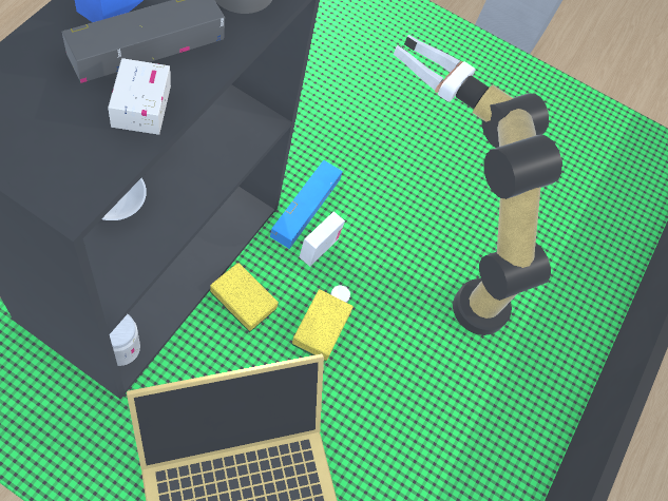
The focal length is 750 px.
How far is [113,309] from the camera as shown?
1.033 m

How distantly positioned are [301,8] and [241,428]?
667 mm

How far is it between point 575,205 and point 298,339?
0.689 m

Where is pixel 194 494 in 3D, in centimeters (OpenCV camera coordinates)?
(-22.7, 39.8, 121.4)

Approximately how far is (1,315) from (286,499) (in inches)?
23.43

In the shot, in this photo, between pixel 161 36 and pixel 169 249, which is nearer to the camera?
pixel 161 36

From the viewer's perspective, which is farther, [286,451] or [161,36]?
[286,451]

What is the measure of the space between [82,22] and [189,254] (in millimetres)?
589

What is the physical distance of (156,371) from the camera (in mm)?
1307

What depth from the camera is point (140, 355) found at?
1.302 m

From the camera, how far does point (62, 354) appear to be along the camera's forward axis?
4.180ft

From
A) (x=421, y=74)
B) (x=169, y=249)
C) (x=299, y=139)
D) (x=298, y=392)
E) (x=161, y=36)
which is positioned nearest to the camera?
(x=161, y=36)

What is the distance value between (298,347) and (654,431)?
1414 mm

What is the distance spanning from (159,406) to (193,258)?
13.72 inches

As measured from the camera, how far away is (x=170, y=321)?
1.340 m

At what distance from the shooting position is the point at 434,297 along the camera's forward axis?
1.466 m

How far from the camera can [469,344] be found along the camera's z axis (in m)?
1.434

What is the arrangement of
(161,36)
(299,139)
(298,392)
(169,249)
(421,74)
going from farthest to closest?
1. (299,139)
2. (421,74)
3. (298,392)
4. (169,249)
5. (161,36)

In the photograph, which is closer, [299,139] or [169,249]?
[169,249]

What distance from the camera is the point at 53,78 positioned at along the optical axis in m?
0.847

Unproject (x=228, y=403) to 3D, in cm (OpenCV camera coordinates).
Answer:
(-16.7, 24.2, 117.9)

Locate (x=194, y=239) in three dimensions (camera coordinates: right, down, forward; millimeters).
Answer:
(-266, -20, 1422)

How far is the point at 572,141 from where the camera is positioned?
5.585 ft
